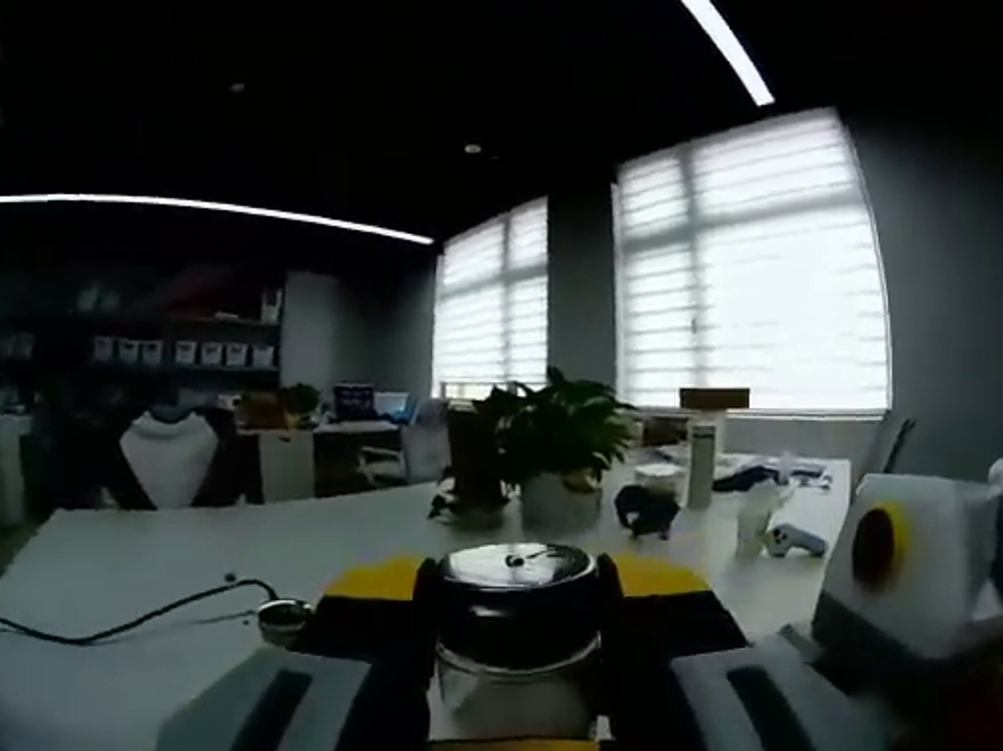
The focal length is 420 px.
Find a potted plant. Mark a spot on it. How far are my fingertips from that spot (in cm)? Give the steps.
Where the fingertips would meet: at (511, 534), depth ~ 12.4 cm
Potted plant: at (561, 432), depth ~ 92.8 cm
Ahead = object depth - fingertip depth = 92.8 - 12.4 = 80.4 cm
Right of the fingertips ~ 9.7 cm
Down from the fingertips ~ 8.2 cm
Distance = sqrt(ahead**2 + right**2 + down**2) = sqrt(80.4**2 + 9.7**2 + 8.2**2) = 81.4 cm
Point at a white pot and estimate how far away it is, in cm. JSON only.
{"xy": [554, 508], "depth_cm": 90.0}
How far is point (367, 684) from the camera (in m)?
0.05
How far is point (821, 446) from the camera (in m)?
1.67
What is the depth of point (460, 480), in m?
1.12
